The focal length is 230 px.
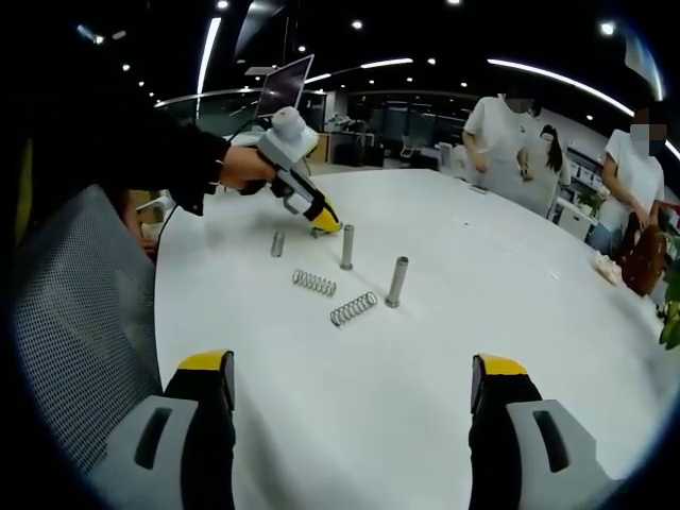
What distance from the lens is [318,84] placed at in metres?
4.511

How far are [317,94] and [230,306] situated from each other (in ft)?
19.649

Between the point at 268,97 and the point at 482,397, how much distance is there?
34.46 inches

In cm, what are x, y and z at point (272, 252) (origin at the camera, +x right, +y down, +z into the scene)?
(-10.9, -1.0, 31.0)

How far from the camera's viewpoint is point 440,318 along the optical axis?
22.8 centimetres

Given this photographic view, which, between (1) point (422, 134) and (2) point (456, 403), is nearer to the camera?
(2) point (456, 403)

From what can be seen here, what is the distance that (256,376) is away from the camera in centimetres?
15.6

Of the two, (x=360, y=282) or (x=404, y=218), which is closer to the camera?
(x=360, y=282)

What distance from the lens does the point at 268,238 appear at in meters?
0.345

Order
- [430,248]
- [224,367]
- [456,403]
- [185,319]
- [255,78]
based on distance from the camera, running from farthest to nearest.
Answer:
[255,78] > [430,248] > [185,319] > [456,403] > [224,367]

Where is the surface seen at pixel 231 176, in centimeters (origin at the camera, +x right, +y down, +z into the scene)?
(-16.5, -11.6, 27.0)

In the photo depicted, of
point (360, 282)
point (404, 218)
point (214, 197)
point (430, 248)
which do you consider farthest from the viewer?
point (214, 197)

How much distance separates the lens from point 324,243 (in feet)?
1.126

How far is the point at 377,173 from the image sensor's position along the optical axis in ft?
2.705

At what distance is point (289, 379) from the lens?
159mm

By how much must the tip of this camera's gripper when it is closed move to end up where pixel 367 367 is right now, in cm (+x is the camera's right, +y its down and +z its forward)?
(1.2, 3.0, 5.0)

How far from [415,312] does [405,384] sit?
0.089m

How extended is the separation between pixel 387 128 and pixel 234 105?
3.822m

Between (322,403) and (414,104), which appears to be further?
(414,104)

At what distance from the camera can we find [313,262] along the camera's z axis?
299 mm

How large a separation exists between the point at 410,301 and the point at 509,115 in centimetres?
114.7

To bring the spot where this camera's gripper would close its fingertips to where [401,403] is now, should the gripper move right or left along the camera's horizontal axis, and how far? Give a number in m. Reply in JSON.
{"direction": "right", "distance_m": 0.037}

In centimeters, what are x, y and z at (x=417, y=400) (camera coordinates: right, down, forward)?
(5.5, 11.3, 14.9)

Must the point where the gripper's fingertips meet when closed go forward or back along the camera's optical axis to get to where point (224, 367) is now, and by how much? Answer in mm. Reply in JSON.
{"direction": "back", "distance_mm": 49}

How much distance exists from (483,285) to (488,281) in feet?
0.058

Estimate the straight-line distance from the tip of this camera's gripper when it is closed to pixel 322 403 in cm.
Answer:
5.7

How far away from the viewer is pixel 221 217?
1.343ft
